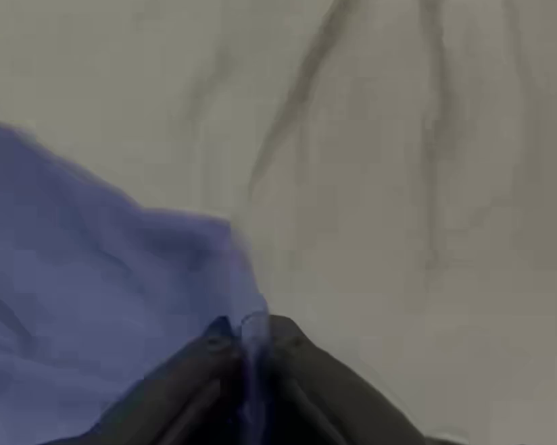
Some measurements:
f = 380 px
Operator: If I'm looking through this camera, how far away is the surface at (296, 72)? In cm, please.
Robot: 15.5 cm
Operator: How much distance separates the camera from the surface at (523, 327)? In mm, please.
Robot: 135 mm
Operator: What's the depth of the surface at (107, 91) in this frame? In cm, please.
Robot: 14.8 cm
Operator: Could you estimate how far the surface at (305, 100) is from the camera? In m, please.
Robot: 0.152 m
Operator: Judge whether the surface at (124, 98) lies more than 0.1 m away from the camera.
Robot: yes
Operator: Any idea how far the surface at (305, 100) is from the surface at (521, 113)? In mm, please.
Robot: 107 mm
